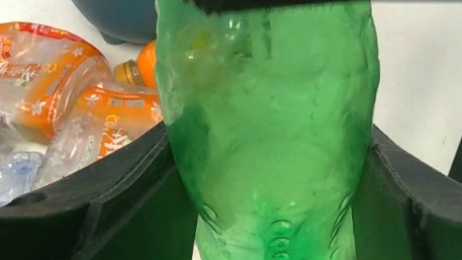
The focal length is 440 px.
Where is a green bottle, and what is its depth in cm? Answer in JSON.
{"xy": [268, 73], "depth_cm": 9.0}
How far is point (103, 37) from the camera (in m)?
0.54
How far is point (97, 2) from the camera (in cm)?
45.4
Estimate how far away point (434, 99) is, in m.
0.51
